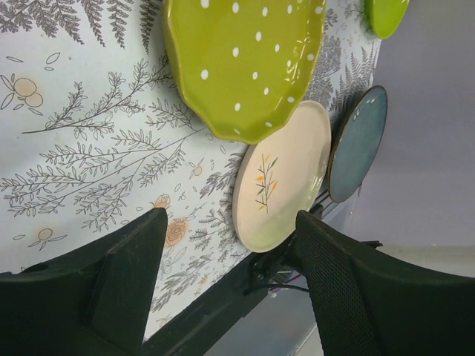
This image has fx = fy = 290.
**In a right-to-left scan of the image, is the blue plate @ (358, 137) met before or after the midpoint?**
before

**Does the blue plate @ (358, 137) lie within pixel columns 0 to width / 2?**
no

